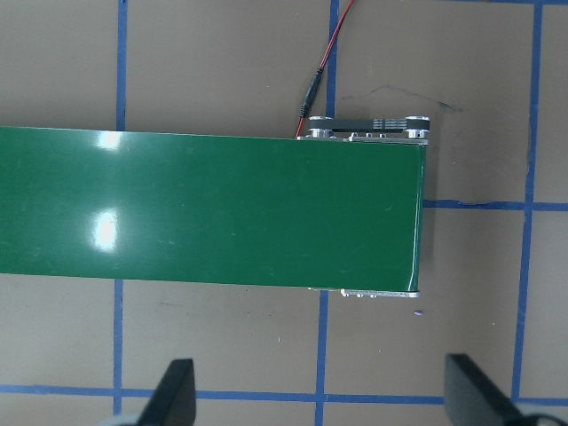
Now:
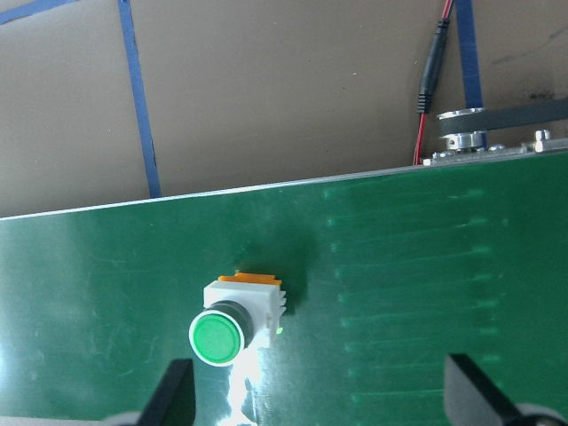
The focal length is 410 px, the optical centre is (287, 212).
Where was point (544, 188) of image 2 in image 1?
[351, 159]
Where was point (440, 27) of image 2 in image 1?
[318, 71]
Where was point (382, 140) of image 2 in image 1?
[278, 128]
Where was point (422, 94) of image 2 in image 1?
[303, 106]
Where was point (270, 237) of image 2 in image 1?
[206, 165]
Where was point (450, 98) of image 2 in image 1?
[317, 111]
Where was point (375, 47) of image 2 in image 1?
[282, 74]
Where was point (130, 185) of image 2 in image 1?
[101, 126]
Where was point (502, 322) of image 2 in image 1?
[324, 226]
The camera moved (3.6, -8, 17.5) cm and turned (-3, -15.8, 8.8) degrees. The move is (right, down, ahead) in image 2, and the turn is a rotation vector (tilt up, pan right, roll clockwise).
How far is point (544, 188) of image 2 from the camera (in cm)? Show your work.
In image 1: (351, 159)
Lens distortion: small
With the camera's turn undone = (351, 159) rotated by (3, 15.8, -8.8) degrees = (464, 112)
Disparity in x = 464 - 544 = -80 px
Pixels from centre = 464 - 287 = 177 px
Depth = (focal length * move right - pixels from centre * move ahead) / disparity = (410 * 3.6 - 177 * 17.5) / (-80) = (1476 - 3097.5) / (-80) = -1621.5 / (-80) = 20.3 cm
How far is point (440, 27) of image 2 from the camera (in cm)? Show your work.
In image 1: (318, 71)
Lens distortion: small
With the camera's turn undone = (318, 71) rotated by (3, 15.8, -8.8) degrees = (413, 26)
Disparity in x = 413 - 440 = -27 px
Pixels from centre = 413 - 287 = 126 px
Depth = (focal length * move right - pixels from centre * move ahead) / disparity = (410 * 3.6 - 126 * 17.5) / (-27) = (1476 - 2205) / (-27) = -729 / (-27) = 27.0 cm
